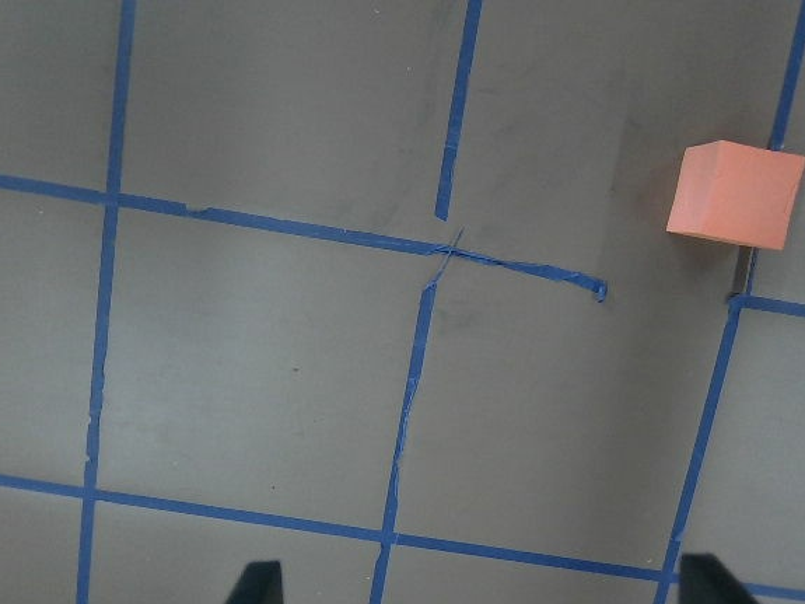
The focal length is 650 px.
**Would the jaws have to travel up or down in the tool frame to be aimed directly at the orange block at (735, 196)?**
up

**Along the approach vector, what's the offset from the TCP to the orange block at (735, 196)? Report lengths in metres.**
about 0.29 m

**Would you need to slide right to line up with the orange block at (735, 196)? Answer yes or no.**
yes

